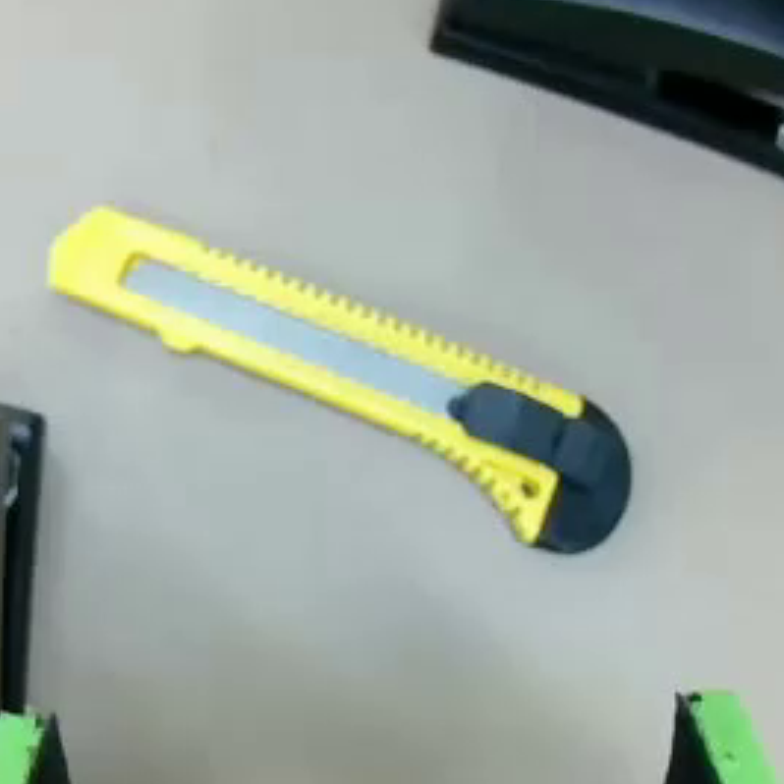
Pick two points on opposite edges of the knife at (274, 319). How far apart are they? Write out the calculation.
Real size ≈ 14.4 cm
Endpoints: (82, 215), (624, 508)
Apparent size = √((624 - 82)² + (508 - 215)²) = 616 px
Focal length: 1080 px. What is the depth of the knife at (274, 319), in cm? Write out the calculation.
Distance = focal length · real size / apparent size = 1080 · 14.4 / 616 = 25.2 cm
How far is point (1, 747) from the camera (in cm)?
12.6
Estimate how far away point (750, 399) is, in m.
0.26
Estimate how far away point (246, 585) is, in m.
0.24
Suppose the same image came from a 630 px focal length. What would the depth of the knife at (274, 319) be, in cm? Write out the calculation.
Distance = focal length · real size / apparent size = 630 · 14.4 / 616 = 14.7 cm
